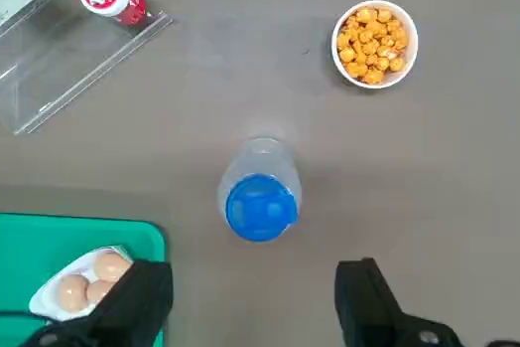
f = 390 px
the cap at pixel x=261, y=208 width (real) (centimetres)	6
